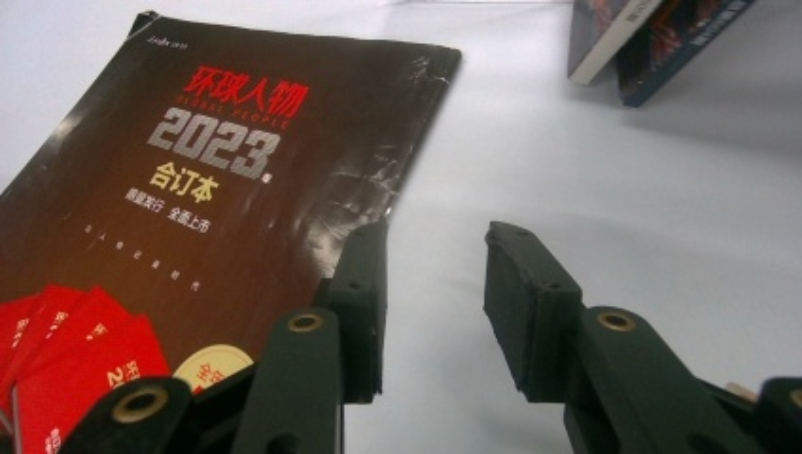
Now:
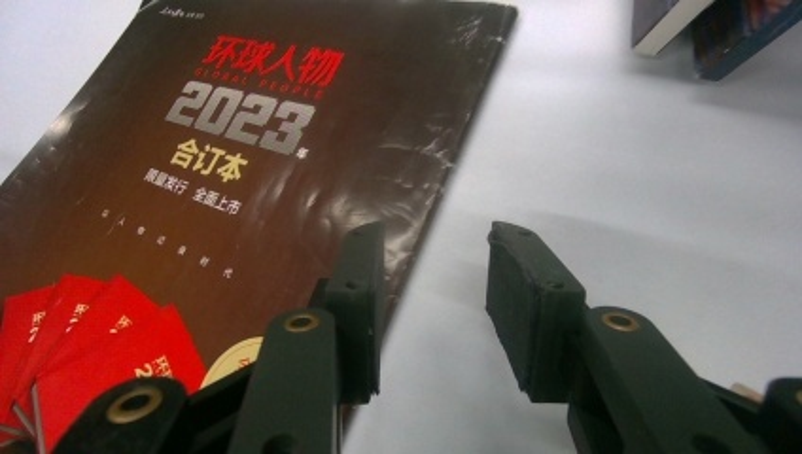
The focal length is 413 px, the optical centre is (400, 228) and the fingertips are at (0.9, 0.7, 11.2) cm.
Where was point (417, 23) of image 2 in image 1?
[372, 63]
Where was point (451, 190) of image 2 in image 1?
[395, 213]
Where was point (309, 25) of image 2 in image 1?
[280, 60]
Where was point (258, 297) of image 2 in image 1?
[220, 309]
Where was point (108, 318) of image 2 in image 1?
[85, 326]
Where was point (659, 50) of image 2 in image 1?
[590, 79]
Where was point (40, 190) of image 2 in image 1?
[31, 205]
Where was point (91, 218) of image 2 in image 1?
[76, 233]
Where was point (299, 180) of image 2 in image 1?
[263, 203]
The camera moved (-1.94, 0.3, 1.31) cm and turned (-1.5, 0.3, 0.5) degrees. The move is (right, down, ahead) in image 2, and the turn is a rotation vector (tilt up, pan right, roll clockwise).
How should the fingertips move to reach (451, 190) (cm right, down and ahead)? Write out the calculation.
In image 1: (395, 213)
Lens distortion: small
Corrected for the turn = (395, 213) rotated by (1.5, -0.3, -0.5) degrees = (393, 202)
Shift in x = 393 − 451 = -58 px
Pixels from centre = 393 − 400 = -7 px
Depth = (focal length × move right − pixels from centre × move ahead) ÷ shift = (413 × (-1.94) − (-7) × 1.31) ÷ (-58) = (-801.22 − (-9.17)) ÷ (-58) = -792.05 ÷ (-58) = 13.7 cm
Right of the camera = (x − centre x) × depth ÷ focal length = (451 − 400) × 13.7 ÷ 413 = 1.7 cm
Down from the camera = (y − centre y) × depth ÷ focal length = (190 − 228) × 13.7 ÷ 413 = -1.3 cm
Offset = (right, down, depth) − fingertips = (1.7, -1.3, 13.7) − (0.9, 0.7, 11.2) = (0.8, -2.0, 2.5) cm
Would closing now pinch that exact spot? no
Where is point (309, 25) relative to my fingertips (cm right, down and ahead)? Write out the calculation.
In image 1: (280, 60)
Lens distortion: small
Corrected for the turn = (280, 60) rotated by (1.5, -0.3, -0.5) degrees = (275, 48)
Shift in x = 275 − 309 = -34 px
Pixels from centre = 275 − 400 = -125 px
Depth = (focal length × move right − pixels from centre × move ahead) ÷ shift = (413 × (-1.94) − (-125) × 1.31) ÷ (-34) = (-801.22 − (-163.75)) ÷ (-34) = -637.47 ÷ (-34) = 18.7 cm
Right of the camera = (x − centre x) × depth ÷ focal length = (309 − 400) × 18.7 ÷ 413 = -4.1 cm
Down from the camera = (y − centre y) × depth ÷ focal length = (25 − 228) × 18.7 ÷ 413 = -9.2 cm
Offset = (right, down, depth) − fingertips = (-4.1, -9.2, 18.7) − (0.9, 0.7, 11.2) = (-5.0, -9.9, 7.5) cm
Would closing now pinch that exact spot? no
